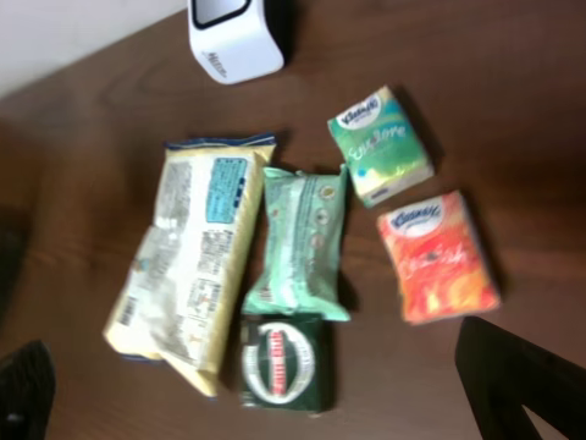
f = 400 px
### If the gripper's shell got scuffed by the packet located at (169,322), which side, left or right in the camera's view, would the scuff most likely be on?
Left

### If the robot was trying to centre the packet located at (169,322), did its aim overshoot to the right?
Yes

